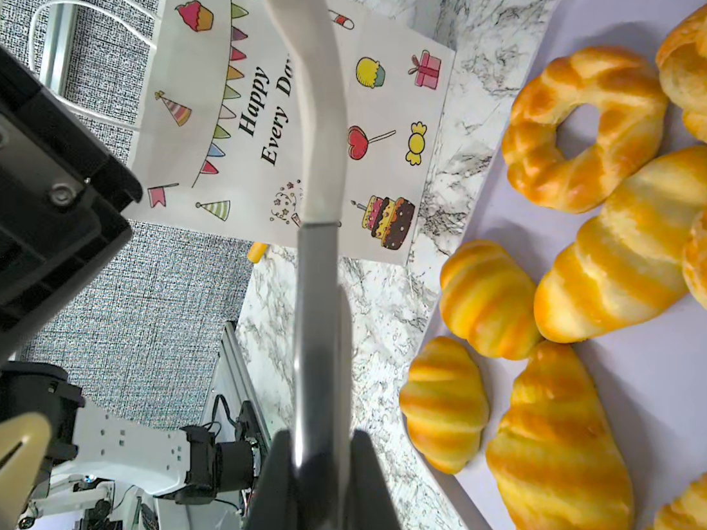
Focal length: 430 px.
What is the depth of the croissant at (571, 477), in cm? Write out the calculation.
Physical size ≈ 6.8 cm
Edges: (505, 503), (622, 459)
Size in the image = √((622 - 505)² + (503 - 459)²) = 125 px
Depth = focal length × physical size / size in the image = 430 × 6.8 / 125 = 23.4 cm
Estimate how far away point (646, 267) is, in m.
0.224
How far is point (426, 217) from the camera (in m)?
0.432
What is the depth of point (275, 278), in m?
0.746
